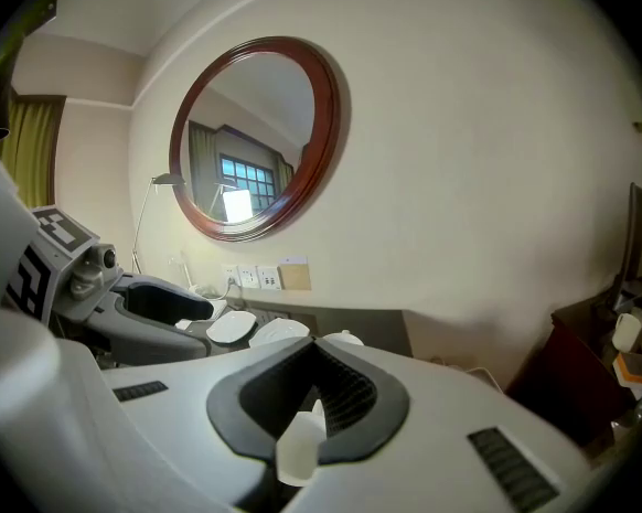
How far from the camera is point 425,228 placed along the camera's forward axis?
0.40 metres

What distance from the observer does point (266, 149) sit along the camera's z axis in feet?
1.44

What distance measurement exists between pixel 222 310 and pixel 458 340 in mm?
844

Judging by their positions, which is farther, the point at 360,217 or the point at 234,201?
the point at 234,201

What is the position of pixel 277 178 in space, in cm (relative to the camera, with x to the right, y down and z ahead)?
(-12.8, -23.2, 45.2)

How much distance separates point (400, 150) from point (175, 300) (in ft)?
1.73

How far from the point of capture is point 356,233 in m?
0.45

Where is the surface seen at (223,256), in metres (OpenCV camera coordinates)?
(-0.398, 0.002, 0.616)

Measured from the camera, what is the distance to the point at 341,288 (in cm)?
50.9

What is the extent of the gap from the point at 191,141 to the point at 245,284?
2.176ft

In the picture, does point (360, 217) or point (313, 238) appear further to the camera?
point (313, 238)

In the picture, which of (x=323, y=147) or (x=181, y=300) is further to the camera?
(x=323, y=147)

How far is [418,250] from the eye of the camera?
415mm

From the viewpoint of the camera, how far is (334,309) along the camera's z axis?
521 millimetres

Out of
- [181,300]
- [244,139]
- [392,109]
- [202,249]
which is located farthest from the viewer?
[202,249]

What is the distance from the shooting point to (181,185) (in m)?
0.56

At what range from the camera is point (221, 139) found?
1.539 ft

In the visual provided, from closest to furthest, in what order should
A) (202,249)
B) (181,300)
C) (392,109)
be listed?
(181,300) < (392,109) < (202,249)

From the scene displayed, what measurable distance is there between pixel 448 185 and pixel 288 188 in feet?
1.41

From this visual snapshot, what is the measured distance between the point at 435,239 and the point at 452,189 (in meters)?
0.14

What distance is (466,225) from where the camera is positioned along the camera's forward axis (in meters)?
0.36

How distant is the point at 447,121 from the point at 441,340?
65.2cm

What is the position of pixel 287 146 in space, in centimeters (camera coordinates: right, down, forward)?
(-9.5, -31.9, 41.9)
